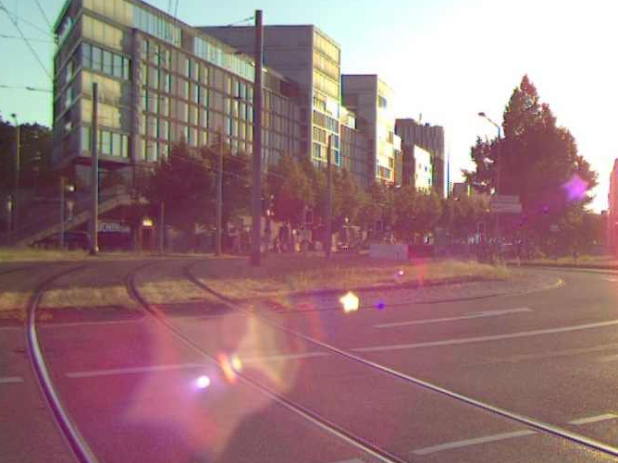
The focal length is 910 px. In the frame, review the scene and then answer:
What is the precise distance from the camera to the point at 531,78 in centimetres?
7599

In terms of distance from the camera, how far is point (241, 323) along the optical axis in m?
12.0

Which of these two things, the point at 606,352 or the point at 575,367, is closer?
the point at 575,367

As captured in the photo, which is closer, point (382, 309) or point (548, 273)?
point (382, 309)

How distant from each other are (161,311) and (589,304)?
691 cm

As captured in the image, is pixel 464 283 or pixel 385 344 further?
pixel 464 283

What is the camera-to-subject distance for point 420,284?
1848cm

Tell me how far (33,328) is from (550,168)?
6512 centimetres

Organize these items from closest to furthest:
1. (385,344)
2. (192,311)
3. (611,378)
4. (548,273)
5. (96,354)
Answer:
(611,378) → (96,354) → (385,344) → (192,311) → (548,273)

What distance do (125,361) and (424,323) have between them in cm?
433

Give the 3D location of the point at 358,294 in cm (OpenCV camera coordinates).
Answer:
(93, 109, 1651)

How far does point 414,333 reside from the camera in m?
11.0

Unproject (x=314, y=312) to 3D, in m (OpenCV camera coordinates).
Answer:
(0.12, 1.13, 13.38)

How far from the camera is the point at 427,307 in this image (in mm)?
13981

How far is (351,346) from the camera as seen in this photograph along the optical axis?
9.85 meters

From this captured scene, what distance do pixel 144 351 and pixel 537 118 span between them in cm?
6773

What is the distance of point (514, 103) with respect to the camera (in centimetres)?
7517

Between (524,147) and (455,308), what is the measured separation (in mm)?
60410

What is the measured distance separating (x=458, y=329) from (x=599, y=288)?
875cm

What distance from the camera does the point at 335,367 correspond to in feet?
28.0

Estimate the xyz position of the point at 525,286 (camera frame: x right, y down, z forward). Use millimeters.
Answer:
(4739, 1144, 19410)

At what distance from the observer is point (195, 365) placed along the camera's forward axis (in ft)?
28.5

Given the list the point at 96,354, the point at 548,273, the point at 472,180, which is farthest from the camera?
the point at 472,180
